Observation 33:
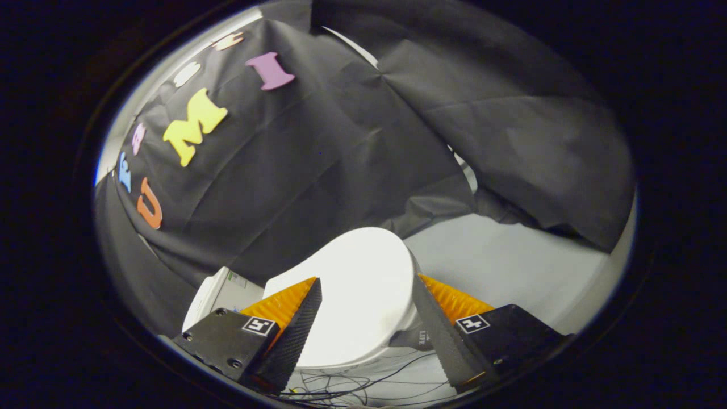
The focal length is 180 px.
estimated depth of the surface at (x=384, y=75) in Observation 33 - 59.6 cm
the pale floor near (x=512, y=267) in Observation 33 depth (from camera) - 45.3 cm
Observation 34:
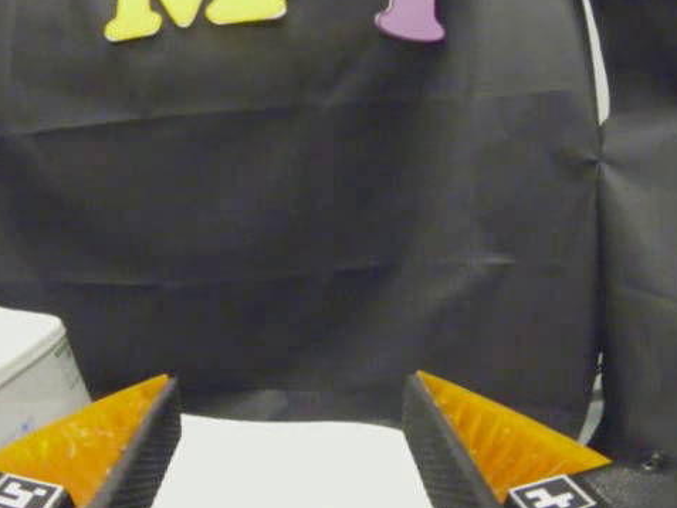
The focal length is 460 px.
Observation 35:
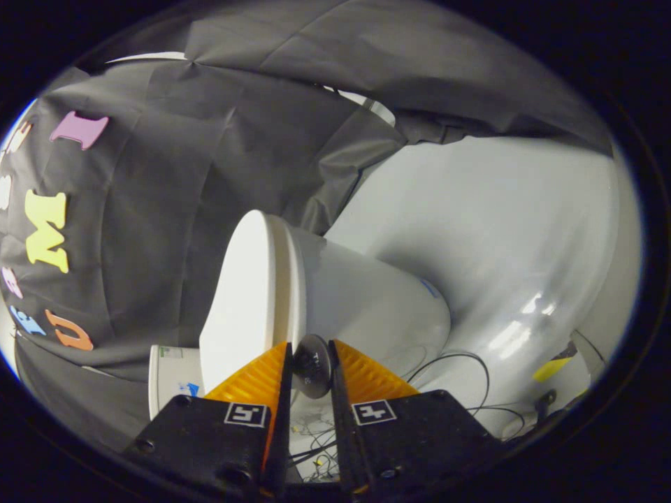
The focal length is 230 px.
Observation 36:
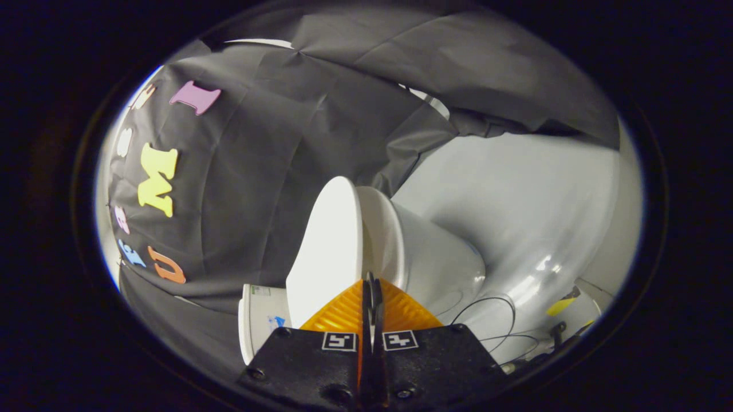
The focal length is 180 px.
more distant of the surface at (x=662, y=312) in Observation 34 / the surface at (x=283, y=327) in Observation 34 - The surface at (x=283, y=327) in Observation 34
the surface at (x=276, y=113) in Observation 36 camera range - 64.8 cm
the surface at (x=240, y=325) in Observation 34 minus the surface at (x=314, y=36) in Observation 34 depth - 23.5 cm
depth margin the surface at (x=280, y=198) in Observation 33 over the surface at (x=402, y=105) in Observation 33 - 13.9 cm
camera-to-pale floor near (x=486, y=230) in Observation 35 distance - 43.3 cm
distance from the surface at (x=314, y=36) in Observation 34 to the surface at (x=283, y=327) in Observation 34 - 74.0 cm
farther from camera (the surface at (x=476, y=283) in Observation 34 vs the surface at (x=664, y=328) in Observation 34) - The surface at (x=476, y=283) in Observation 34
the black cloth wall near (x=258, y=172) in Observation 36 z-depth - 74.8 cm
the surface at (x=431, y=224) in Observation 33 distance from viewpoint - 104.0 cm
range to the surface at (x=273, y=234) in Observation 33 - 91.3 cm
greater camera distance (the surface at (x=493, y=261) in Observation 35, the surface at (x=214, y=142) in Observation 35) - The surface at (x=214, y=142) in Observation 35
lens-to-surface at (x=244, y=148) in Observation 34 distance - 89.5 cm
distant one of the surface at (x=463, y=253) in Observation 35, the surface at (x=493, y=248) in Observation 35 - The surface at (x=463, y=253) in Observation 35
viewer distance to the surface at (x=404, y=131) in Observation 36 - 87.7 cm
